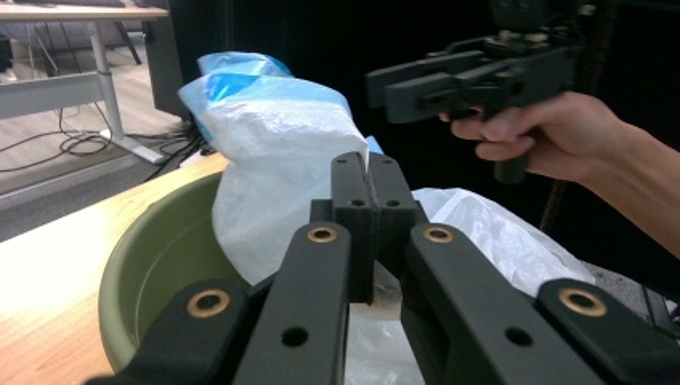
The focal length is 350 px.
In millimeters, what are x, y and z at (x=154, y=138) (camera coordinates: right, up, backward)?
(-1095, 317, -2048)

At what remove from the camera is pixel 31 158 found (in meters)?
1.713

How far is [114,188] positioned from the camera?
1.615m

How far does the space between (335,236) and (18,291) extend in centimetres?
48.2

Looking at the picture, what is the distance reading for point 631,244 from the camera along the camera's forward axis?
1185 millimetres

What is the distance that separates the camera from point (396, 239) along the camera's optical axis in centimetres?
9.0

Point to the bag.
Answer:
(273,145)

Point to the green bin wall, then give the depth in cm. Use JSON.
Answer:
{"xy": [151, 265], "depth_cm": 21.8}

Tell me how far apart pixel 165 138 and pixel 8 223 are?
88.9cm

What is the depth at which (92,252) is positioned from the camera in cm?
44.6

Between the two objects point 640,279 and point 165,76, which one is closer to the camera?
point 640,279

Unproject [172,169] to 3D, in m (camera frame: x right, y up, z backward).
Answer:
(-0.876, 0.121, -1.815)

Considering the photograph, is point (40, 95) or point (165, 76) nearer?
point (40, 95)

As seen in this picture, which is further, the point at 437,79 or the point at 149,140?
the point at 149,140

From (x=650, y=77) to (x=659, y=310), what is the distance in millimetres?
1089

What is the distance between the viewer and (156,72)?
1.946 meters

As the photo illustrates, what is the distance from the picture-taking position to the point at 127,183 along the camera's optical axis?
1659mm

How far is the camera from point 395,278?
94 millimetres

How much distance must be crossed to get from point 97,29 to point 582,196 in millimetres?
2193
